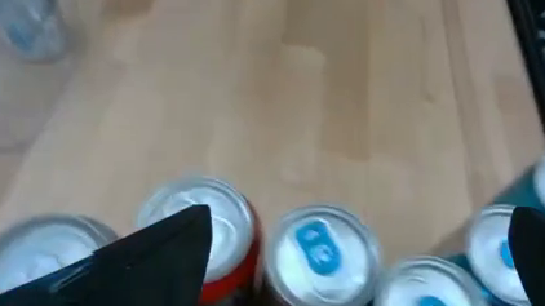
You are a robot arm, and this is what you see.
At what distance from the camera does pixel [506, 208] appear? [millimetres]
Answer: 206 mm
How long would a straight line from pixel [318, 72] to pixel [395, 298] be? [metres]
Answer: 0.29 m
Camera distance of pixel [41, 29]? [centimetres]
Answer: 37 cm
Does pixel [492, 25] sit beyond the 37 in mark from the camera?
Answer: no
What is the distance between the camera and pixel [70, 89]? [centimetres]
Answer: 39 cm
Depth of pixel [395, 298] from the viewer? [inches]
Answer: 7 in
